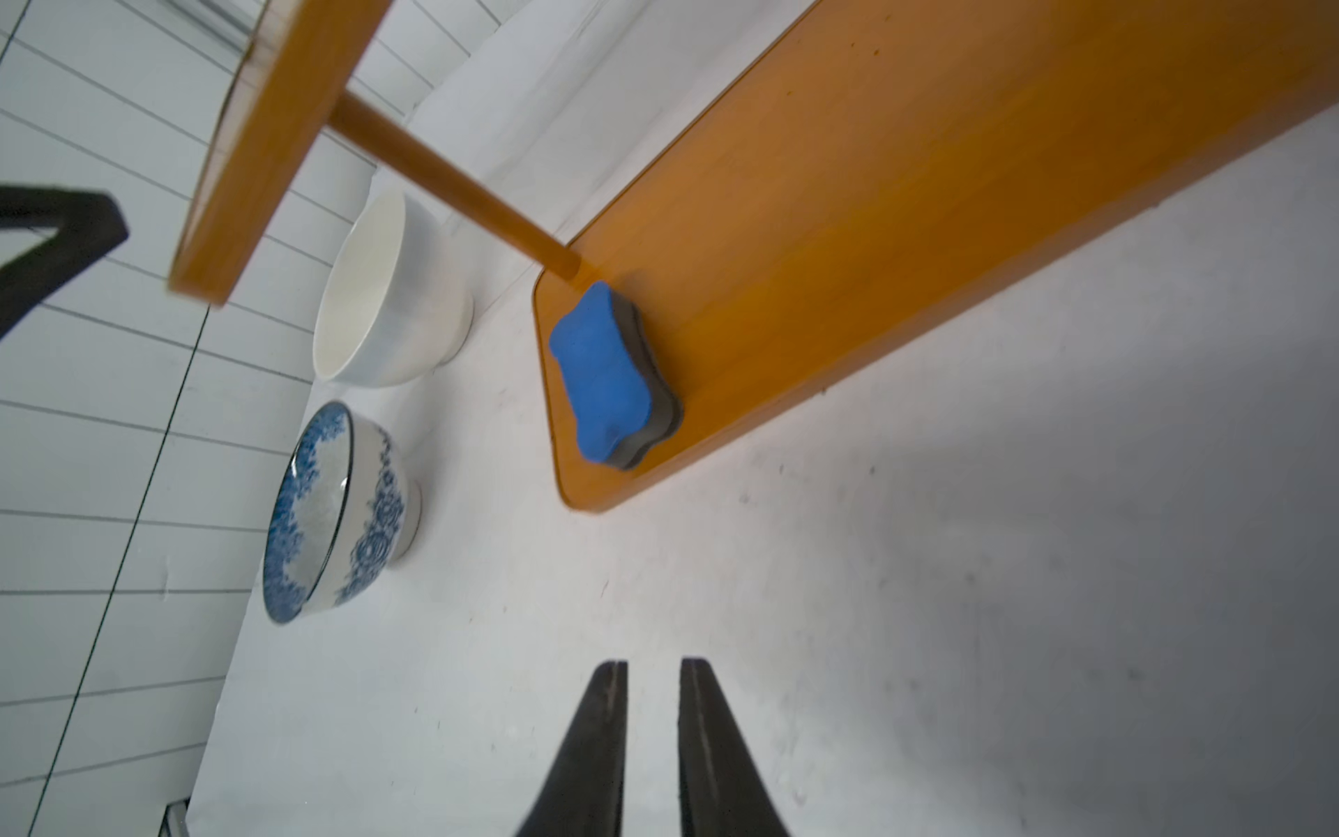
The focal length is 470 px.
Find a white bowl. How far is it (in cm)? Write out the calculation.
Location: (397, 306)
Endpoints: (370, 385), (430, 213)
Size in the image = sqrt((430 - 370)^2 + (385 - 213)^2) = 182 px
Actual size: about 10.3 cm
Depth = focal length * actual size / size in the image = 470 * 10.3 / 182 = 26.6 cm
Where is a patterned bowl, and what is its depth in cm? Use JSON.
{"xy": [351, 503], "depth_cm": 24.2}
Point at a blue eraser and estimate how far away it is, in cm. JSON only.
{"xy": [625, 405], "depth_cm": 17.1}
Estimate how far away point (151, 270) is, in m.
0.46
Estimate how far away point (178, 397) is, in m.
0.47
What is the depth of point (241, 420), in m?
0.51
